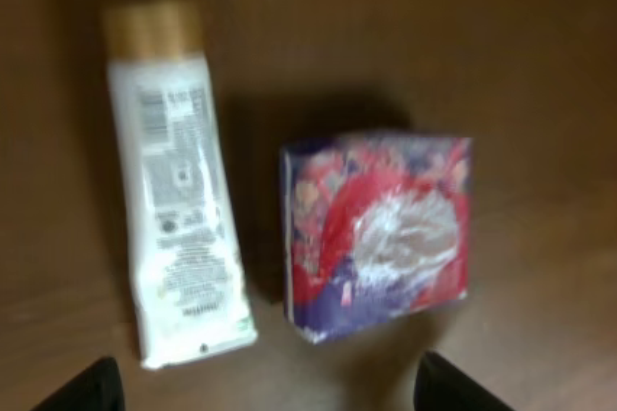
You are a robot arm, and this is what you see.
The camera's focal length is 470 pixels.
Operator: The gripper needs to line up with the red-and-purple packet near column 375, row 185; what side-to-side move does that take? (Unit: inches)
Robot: Roughly 2.5 in to the right for the red-and-purple packet near column 375, row 185.
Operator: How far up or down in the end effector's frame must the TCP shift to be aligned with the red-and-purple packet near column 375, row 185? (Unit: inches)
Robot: The gripper's vertical error to the red-and-purple packet near column 375, row 185, expressed in its own frame, is 1.5 in down.
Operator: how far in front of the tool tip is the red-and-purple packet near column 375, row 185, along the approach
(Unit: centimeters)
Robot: 19.2 cm from the fingertips.
